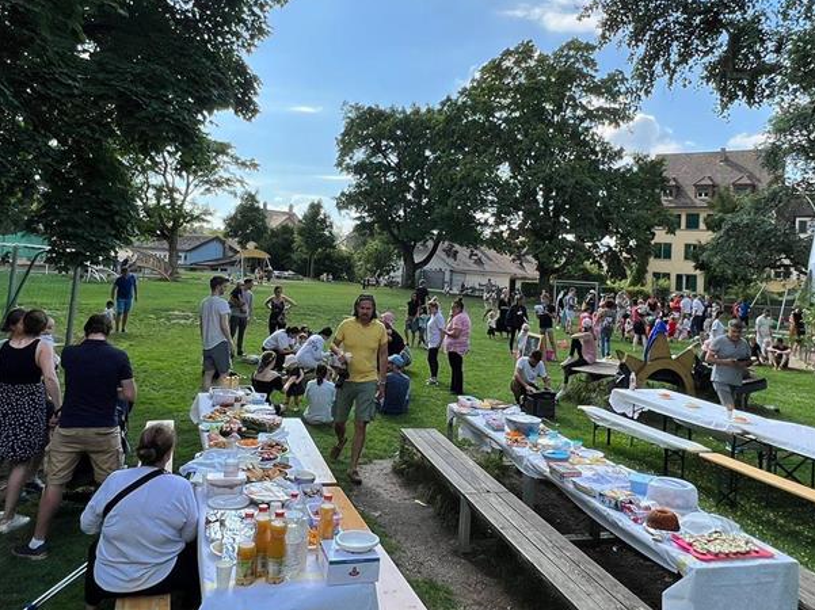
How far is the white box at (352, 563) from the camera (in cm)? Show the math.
Edges: (326, 563), (379, 563)
True size ≈ 28.1 cm
Size in pixels = 379 - 326 = 53 px
Focal length ≈ 720 px
Depth = focal length * true size / size in pixels = 720 * 28.1 / 53 = 381.7 cm
